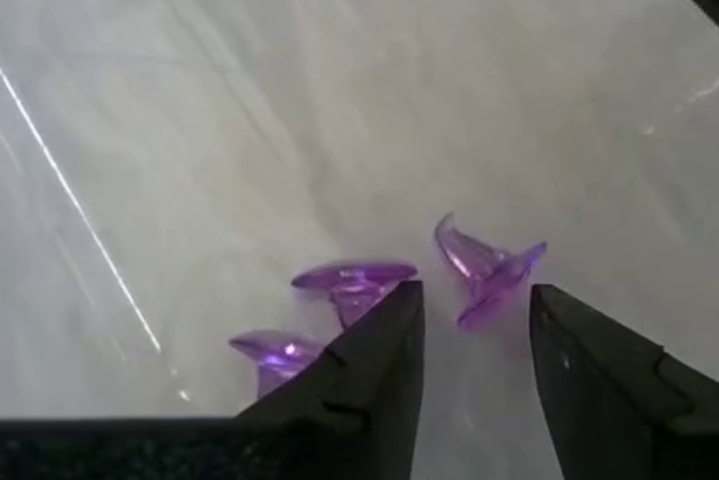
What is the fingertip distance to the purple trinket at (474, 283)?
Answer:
0.2 inches
